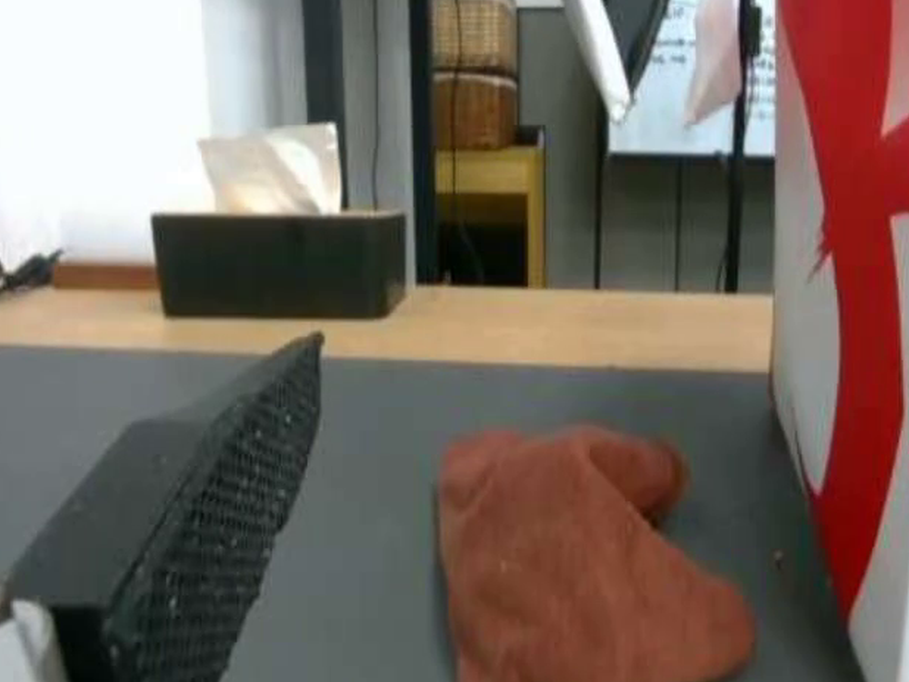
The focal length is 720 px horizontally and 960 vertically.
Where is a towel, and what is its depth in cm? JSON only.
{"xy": [581, 616], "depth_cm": 23.2}
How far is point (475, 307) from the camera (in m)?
0.765
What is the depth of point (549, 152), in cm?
261.6
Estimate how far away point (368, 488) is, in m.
0.400
